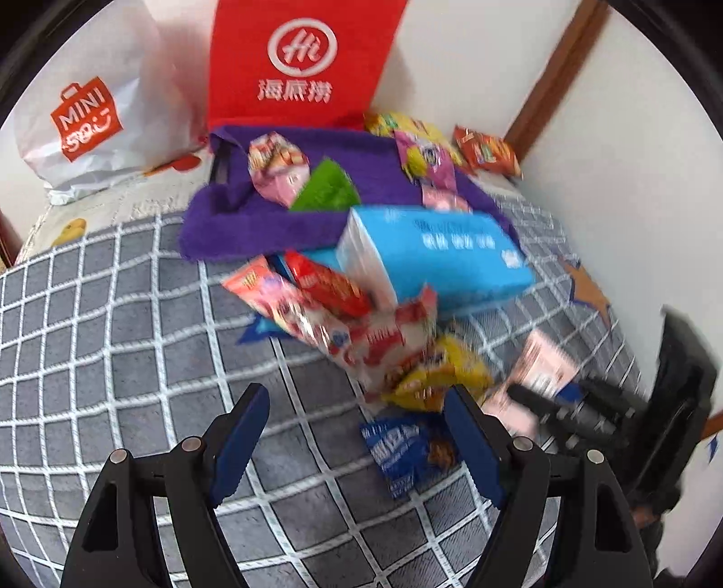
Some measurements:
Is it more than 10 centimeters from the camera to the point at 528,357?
yes
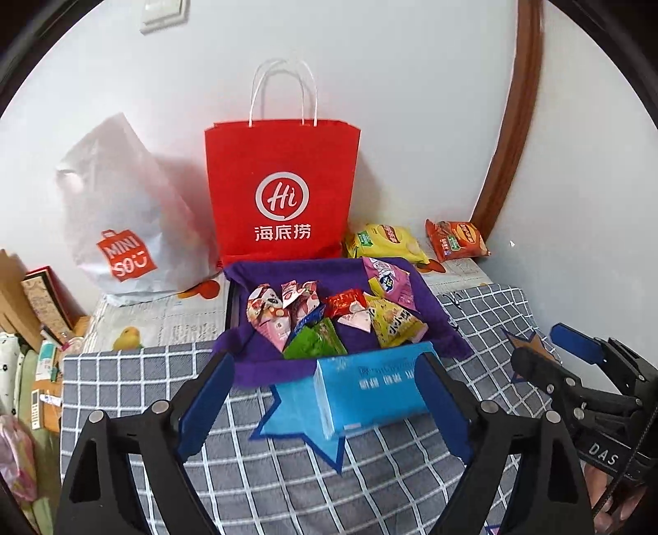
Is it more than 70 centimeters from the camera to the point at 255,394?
no
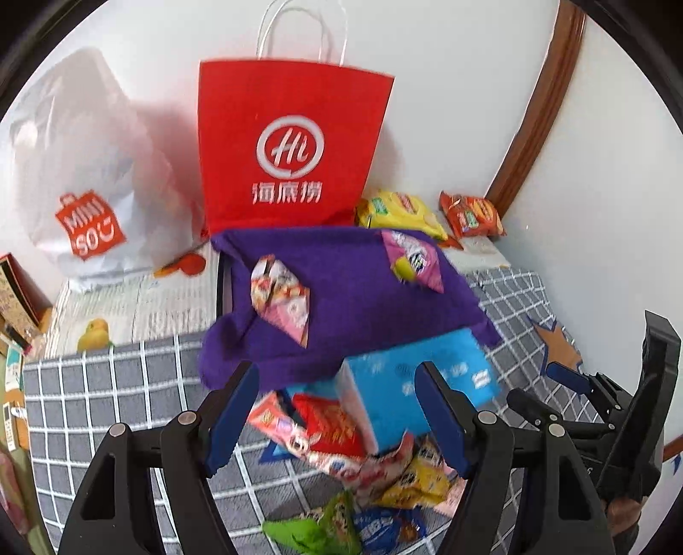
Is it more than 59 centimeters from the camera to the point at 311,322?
no
